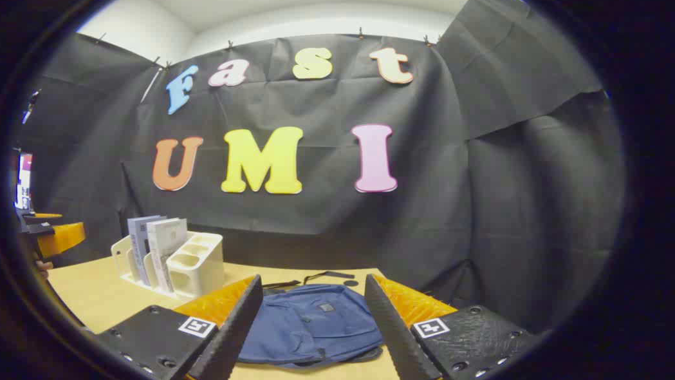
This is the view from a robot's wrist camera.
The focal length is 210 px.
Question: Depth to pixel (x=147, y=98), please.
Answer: About 780 millimeters

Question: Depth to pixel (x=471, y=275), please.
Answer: About 680 millimeters

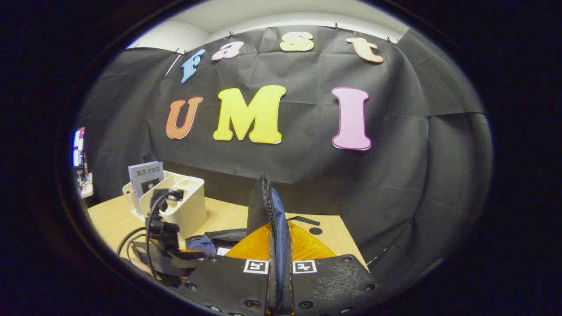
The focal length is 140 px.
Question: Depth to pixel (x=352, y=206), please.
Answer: About 571 millimeters

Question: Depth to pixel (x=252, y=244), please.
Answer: About 95 millimeters

